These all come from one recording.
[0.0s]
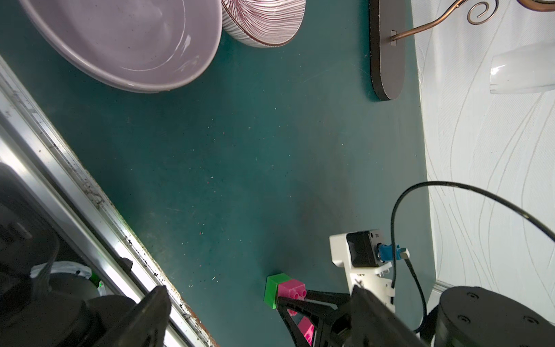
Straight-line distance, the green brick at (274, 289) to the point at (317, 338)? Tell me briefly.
Around 9.4 cm, point to point.
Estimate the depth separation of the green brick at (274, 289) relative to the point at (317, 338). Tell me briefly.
8.5 cm.
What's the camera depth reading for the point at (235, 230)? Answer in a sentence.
I'd say 26.5 cm.
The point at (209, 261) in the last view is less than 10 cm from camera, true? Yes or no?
no
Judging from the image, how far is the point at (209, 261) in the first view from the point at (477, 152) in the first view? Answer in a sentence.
They're about 76.3 cm apart.
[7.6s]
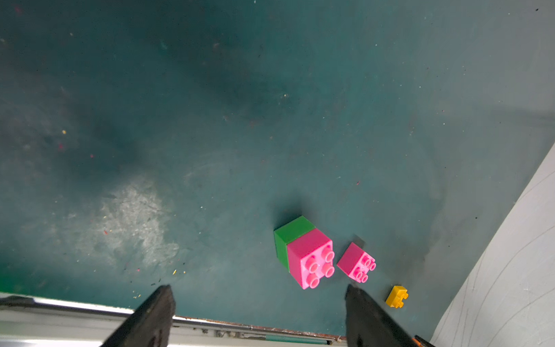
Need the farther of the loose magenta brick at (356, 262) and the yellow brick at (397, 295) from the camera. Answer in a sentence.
The yellow brick is further away.
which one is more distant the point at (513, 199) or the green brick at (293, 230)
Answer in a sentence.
The point at (513, 199) is the farther one.
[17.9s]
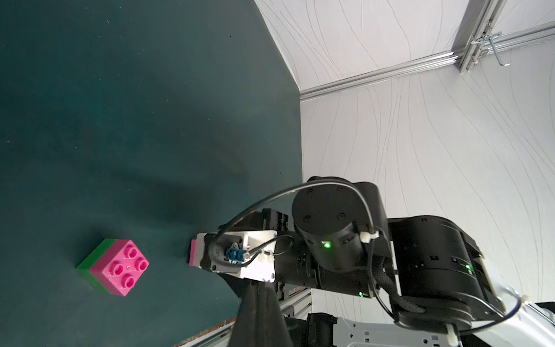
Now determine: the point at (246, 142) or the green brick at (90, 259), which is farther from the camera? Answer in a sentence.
The point at (246, 142) sits farther back.
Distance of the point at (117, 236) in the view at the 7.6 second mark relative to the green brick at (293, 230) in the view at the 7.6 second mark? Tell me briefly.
Roughly 12.9 cm in a straight line.
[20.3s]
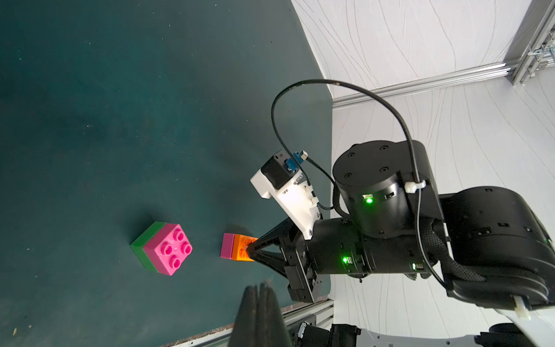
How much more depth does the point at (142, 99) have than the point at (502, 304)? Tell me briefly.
Just about 3.9 cm.
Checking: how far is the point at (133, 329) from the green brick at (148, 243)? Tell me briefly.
approx 7.8 cm
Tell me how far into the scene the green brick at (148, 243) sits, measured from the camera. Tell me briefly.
Close to 20.1 cm.
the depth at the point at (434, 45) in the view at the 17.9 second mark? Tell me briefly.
About 78.9 cm from the camera.
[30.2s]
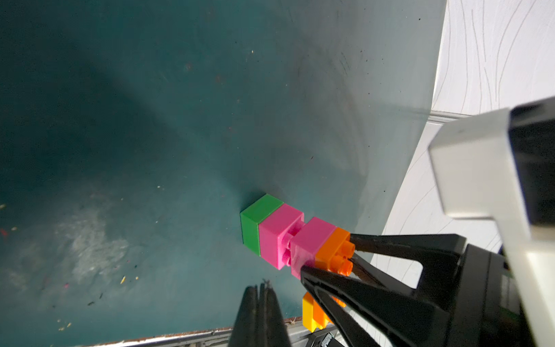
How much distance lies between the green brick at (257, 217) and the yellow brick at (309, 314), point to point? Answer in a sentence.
It comes to 7.5 cm.
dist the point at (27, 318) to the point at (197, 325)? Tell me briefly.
About 10.7 cm, straight-line.
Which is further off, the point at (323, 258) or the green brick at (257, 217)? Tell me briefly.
The green brick at (257, 217).
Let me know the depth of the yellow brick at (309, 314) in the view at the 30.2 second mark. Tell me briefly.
About 16.9 cm.
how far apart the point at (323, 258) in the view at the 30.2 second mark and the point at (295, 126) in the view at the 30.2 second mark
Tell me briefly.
Roughly 10.5 cm.
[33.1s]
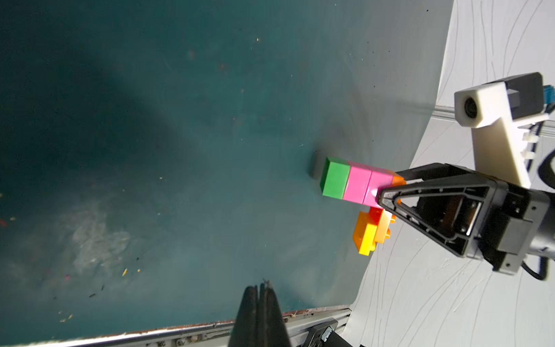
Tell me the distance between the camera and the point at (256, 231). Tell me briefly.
19.4 cm or so.
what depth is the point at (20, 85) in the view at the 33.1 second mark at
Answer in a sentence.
It's roughly 6.6 cm from the lens.
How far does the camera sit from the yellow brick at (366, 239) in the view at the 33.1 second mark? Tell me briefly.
23.4 cm.
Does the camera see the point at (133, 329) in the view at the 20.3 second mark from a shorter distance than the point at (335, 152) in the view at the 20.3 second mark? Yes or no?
yes
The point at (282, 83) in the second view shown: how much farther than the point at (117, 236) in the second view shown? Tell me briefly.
About 2.9 cm.
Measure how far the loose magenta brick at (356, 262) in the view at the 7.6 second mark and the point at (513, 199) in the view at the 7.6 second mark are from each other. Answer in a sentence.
They're about 63.7 cm apart.
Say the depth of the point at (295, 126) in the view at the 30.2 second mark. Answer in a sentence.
It's about 20.1 cm away.
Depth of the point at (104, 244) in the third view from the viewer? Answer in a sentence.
It's roughly 20.0 cm from the lens.
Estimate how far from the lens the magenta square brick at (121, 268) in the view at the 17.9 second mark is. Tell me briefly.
Maybe 18.2 cm.
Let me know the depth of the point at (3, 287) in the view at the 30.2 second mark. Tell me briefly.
Somewhere near 7.8 cm.
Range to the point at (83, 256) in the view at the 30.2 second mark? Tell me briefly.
9.6 cm, roughly.
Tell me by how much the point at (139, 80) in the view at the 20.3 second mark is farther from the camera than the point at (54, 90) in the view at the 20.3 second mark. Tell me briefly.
Something like 6.2 cm.
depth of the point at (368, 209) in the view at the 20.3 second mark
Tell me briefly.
19.7 cm or so.
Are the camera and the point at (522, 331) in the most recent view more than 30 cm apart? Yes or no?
yes
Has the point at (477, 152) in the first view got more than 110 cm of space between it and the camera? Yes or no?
no
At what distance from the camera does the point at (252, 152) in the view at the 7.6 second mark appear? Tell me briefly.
16.5 cm, roughly.
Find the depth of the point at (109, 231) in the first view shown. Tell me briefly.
Maybe 18.4 cm.
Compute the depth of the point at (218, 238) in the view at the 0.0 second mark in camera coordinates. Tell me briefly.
About 25.0 cm.
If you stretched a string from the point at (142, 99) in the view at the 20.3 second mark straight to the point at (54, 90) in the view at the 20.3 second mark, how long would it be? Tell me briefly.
approx 7.2 cm
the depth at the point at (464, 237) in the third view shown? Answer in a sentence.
The camera is 23.2 cm from the point at (464, 237) in the third view shown.
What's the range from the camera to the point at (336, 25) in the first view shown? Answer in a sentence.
I'd estimate 37.6 cm.
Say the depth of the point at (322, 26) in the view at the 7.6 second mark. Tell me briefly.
Looks like 16.5 cm.
